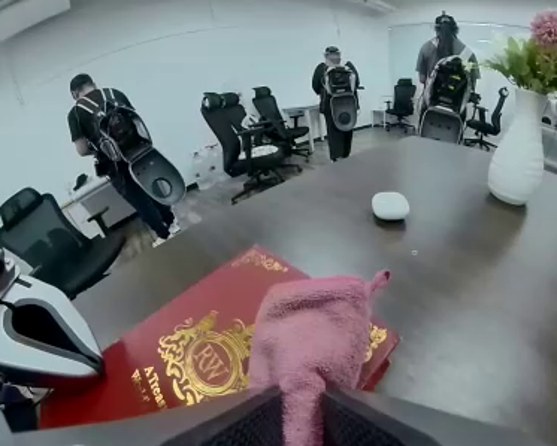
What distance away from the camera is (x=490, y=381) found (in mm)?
100

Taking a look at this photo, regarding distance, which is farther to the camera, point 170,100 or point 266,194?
point 170,100

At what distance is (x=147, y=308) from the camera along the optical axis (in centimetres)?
26.5

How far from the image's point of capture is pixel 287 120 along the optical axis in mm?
3513

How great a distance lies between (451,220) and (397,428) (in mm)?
343

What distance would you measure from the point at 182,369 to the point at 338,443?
11.6 cm

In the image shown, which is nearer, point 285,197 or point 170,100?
point 285,197

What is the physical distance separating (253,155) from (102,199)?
1.983m

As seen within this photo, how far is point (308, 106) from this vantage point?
11.456 ft

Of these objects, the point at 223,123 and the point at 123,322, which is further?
the point at 223,123

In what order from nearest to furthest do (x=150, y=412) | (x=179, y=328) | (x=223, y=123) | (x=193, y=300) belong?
(x=150, y=412), (x=179, y=328), (x=193, y=300), (x=223, y=123)

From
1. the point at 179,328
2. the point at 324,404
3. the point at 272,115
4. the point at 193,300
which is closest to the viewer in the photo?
the point at 324,404

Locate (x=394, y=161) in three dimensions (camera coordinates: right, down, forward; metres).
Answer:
(0.293, -0.169, 0.544)

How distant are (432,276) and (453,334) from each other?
7.6cm

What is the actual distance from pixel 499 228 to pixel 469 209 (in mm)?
65

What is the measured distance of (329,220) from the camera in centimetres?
35.2

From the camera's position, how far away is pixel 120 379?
0.434 ft

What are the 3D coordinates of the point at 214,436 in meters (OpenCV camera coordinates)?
(-0.022, 0.062, 0.047)

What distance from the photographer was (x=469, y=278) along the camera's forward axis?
0.193m

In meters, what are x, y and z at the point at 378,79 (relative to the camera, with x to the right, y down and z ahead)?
(1.998, -3.150, 4.339)

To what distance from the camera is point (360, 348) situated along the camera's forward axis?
0.101m

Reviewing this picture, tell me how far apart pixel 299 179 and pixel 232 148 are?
181.5 cm

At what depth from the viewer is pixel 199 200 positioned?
2.825 m
